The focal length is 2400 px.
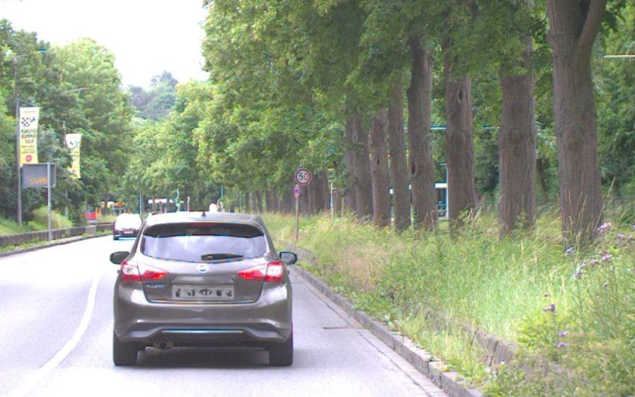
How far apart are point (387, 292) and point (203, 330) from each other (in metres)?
12.9

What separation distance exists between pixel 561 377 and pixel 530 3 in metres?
17.1

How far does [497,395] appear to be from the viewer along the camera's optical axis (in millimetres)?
18677

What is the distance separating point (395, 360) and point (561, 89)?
8023 millimetres

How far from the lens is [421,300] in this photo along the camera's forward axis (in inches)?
1207

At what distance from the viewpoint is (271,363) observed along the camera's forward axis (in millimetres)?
24808

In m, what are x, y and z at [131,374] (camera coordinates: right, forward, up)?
(-1.77, 22.80, -1.67)

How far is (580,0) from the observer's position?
1198 inches

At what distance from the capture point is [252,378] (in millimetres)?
22441

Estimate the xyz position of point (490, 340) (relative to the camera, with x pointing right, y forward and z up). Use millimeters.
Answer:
(1613, 22417, -1315)

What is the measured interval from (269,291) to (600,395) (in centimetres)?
786

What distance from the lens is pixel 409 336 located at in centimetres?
2770

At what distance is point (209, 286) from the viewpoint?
22.4m

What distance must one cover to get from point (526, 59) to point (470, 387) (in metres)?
16.1

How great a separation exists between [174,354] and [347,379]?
5.46 ft

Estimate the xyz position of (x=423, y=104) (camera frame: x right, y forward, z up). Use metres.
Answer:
(2.61, 58.96, 2.28)

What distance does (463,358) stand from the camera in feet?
72.9

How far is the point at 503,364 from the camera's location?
21047 mm

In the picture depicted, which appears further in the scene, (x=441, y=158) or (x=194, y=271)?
(x=441, y=158)
